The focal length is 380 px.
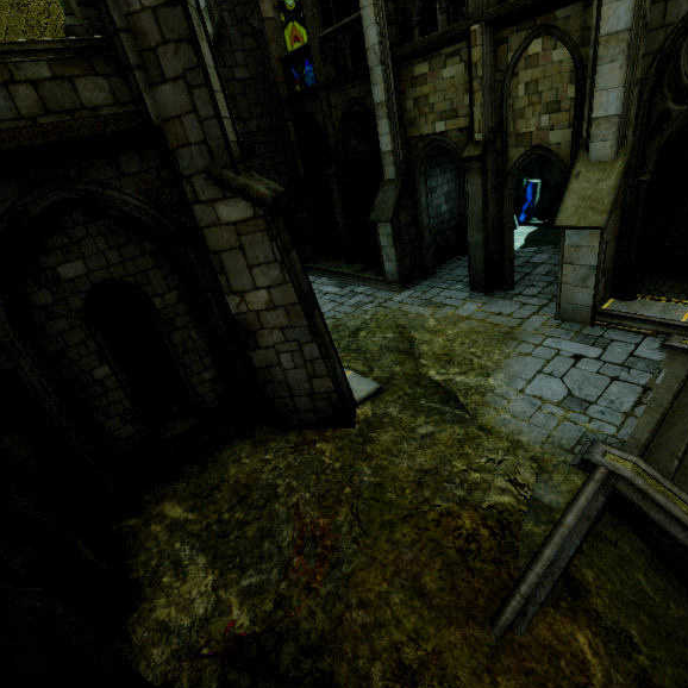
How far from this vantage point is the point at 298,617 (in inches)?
172

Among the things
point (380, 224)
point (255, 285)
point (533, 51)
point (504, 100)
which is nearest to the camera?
point (255, 285)

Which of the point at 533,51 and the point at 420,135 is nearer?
the point at 533,51

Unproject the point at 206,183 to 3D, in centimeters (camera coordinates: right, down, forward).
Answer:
(-189, -220, 520)

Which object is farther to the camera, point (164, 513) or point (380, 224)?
point (380, 224)

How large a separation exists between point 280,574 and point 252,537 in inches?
29.3

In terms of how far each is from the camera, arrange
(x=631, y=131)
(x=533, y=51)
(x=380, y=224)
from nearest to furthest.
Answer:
(x=631, y=131) < (x=533, y=51) < (x=380, y=224)

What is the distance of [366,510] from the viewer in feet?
18.0

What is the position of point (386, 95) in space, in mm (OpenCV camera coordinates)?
(1214, -7179, 10945)

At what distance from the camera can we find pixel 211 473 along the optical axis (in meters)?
6.68

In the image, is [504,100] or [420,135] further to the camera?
[420,135]

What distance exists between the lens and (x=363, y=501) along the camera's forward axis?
5.62m

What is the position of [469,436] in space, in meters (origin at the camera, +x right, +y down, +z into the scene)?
(2.15, 1.58, 6.56)

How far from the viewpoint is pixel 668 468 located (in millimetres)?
5764

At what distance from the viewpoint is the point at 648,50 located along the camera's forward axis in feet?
22.8

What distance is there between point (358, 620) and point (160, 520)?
11.5 feet

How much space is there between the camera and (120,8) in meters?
4.32

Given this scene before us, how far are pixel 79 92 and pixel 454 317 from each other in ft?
29.9

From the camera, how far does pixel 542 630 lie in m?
4.33

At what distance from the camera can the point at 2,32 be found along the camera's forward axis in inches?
334

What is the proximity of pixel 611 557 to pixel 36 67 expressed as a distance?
367 inches

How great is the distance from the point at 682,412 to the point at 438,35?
388 inches

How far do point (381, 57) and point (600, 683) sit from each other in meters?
13.3
